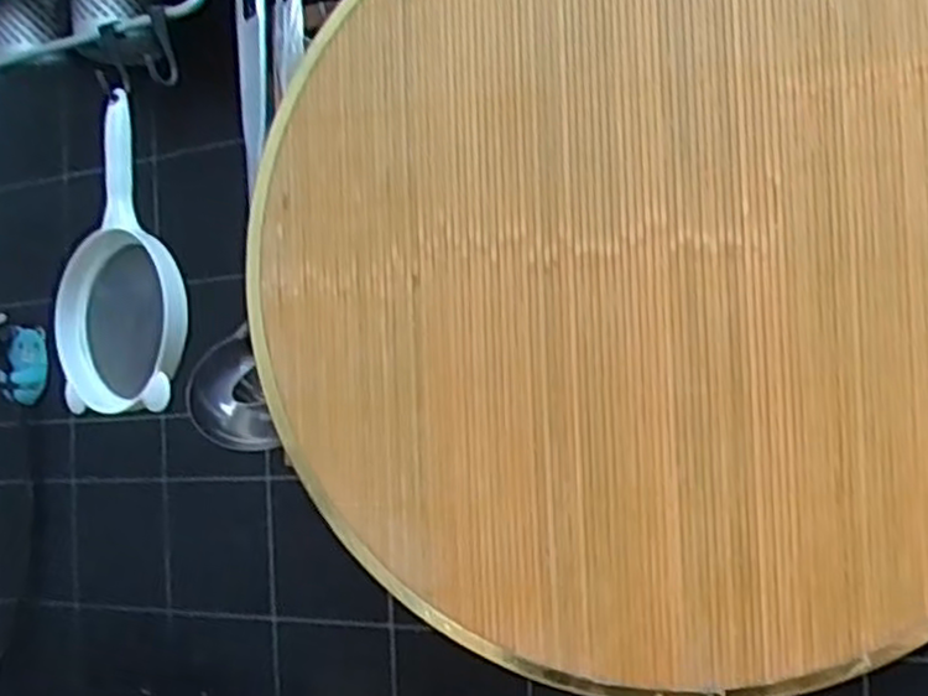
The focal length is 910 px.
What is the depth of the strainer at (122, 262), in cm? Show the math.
Edge pixels: (122, 87), (120, 414)
Physical size: about 22.2 cm
Size in the image = sqrt((122 - 120)^2 + (414 - 87)^2) = 327 px
Distance from the camera = focal length * physical size / size in the image = 910 * 22.2 / 327 = 61.8 cm
